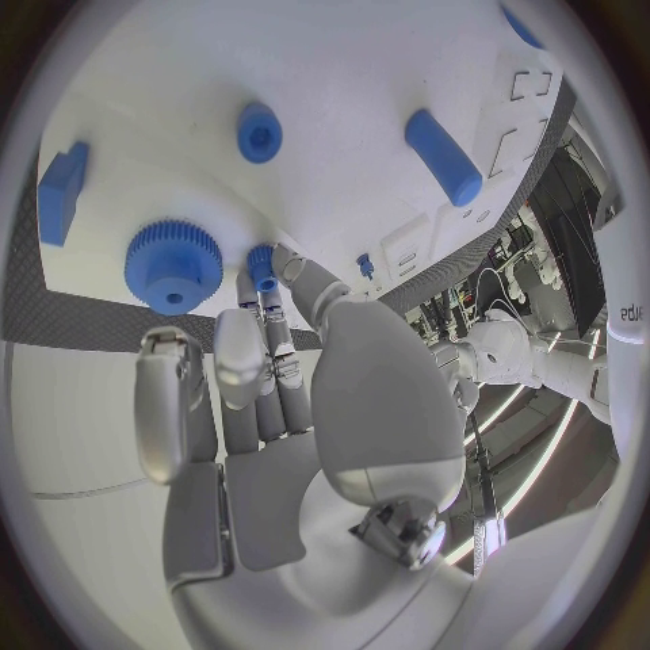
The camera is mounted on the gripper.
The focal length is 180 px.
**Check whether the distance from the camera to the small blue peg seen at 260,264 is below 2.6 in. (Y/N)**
N

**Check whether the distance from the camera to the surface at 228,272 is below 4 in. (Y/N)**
N

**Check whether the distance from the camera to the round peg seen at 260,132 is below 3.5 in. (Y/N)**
Y

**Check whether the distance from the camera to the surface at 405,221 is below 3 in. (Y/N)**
N

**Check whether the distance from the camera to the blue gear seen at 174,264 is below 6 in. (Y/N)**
Y

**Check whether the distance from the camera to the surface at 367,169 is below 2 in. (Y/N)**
N

